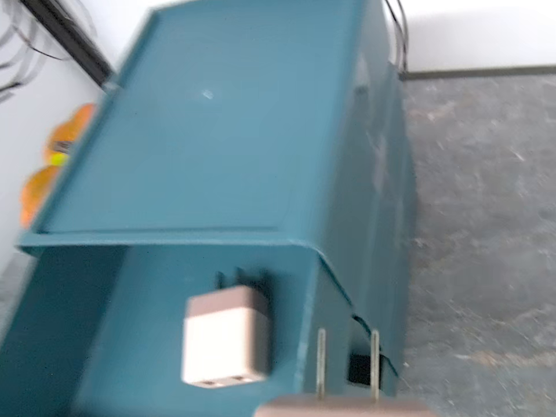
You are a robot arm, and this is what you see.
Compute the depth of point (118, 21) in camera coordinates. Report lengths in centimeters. 75.1cm from the camera.
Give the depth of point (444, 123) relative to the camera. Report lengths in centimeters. Point (444, 123) sits about 45.2cm away.
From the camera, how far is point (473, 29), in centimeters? It's about 47.6cm away.
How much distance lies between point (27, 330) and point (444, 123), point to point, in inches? The distance is about 17.0in.
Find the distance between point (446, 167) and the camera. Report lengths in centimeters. About 41.8cm from the camera.
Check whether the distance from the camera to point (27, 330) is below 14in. yes
